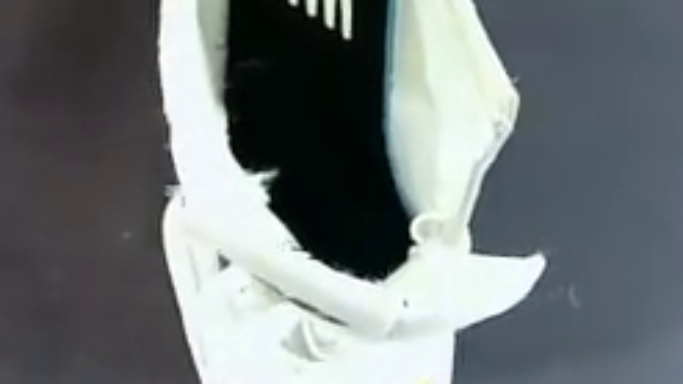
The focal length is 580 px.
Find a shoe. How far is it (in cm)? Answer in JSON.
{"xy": [335, 92], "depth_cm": 19.8}
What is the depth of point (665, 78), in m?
0.25
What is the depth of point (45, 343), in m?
0.24
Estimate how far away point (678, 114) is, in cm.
25.2
